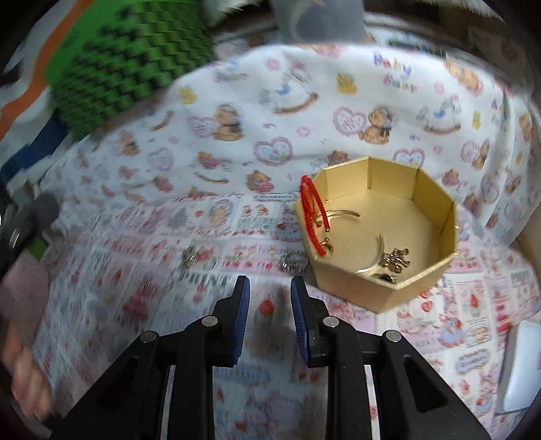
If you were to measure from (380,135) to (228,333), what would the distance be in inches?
7.21

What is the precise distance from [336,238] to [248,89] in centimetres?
14.2

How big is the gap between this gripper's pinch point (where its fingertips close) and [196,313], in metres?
0.07

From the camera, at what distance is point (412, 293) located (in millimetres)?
104

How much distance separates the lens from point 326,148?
17.2cm

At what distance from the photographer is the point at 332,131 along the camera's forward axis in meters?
0.16

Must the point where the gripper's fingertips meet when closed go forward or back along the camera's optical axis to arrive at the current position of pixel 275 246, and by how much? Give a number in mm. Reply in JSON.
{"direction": "forward", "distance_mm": 47}

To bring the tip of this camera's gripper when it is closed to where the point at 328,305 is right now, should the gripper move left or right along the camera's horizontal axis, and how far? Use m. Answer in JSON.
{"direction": "right", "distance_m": 0.039}

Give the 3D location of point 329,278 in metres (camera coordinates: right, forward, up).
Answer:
(0.036, 0.123, -0.031)

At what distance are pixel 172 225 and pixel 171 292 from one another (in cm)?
8.6

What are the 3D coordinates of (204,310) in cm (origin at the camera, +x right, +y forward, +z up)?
(-5.2, 14.8, -6.4)

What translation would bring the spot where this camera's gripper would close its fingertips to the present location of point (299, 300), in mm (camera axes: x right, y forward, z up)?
(13, -33, 2)

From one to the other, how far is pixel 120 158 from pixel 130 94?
11.4cm

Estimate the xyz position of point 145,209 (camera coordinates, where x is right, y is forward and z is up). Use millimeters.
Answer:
(-175, 253, 27)

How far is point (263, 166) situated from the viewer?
198 mm

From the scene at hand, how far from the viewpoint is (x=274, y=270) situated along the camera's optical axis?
16.0 centimetres

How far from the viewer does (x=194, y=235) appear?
20.5 cm

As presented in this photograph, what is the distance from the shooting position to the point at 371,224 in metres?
0.17

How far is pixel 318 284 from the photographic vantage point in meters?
0.14

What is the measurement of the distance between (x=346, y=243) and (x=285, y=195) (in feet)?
0.28

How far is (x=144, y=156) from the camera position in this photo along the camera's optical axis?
0.20 m

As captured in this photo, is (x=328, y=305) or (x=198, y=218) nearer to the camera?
(x=328, y=305)

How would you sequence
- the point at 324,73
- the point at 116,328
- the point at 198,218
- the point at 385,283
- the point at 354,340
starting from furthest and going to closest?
the point at 198,218
the point at 116,328
the point at 324,73
the point at 385,283
the point at 354,340

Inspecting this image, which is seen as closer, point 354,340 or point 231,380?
point 354,340

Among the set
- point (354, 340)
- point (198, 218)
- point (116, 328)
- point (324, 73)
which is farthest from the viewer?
point (198, 218)

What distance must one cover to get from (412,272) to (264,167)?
16.2 centimetres

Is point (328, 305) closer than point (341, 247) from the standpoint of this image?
Yes
